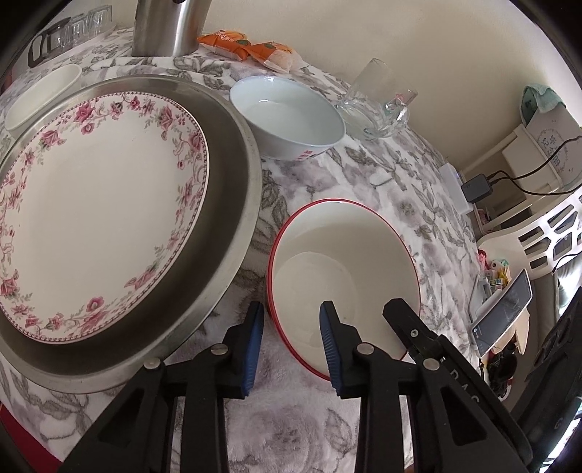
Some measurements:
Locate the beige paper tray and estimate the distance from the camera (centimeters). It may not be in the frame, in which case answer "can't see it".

can't see it

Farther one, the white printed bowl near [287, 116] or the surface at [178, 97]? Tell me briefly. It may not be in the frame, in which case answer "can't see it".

Farther: the white printed bowl near [287, 116]

